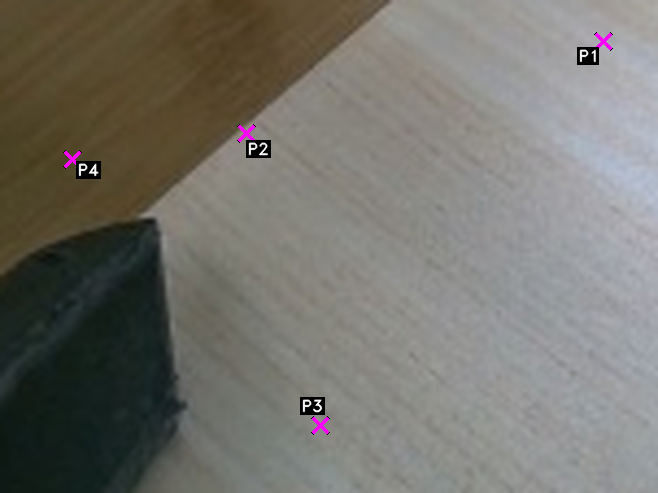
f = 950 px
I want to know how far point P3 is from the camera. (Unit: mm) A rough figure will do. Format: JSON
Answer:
{"value_mm": 102}
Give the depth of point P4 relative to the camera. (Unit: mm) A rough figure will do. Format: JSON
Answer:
{"value_mm": 102}
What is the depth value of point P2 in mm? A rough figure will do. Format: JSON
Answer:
{"value_mm": 120}
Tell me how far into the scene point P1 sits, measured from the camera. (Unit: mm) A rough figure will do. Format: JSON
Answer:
{"value_mm": 118}
